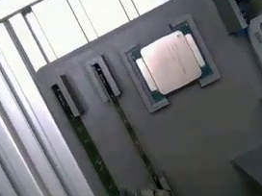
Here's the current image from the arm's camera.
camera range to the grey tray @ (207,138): 0.321 m.
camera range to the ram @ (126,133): 0.321 m.
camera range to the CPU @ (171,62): 0.302 m.
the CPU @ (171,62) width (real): 0.048 m.
